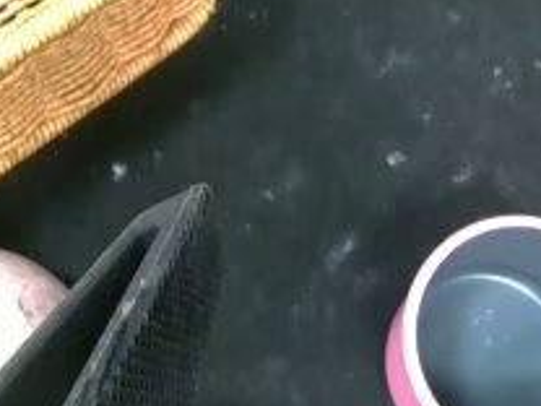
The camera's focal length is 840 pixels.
* **closer to viewer point x=487, y=303 vs point x=440, y=256:** point x=440, y=256
* **closer to viewer point x=167, y=295 vs point x=136, y=180:** point x=167, y=295
* **point x=227, y=402 z-depth:** 31.3 centimeters
* **distance camera to point x=211, y=180:** 34.3 centimeters
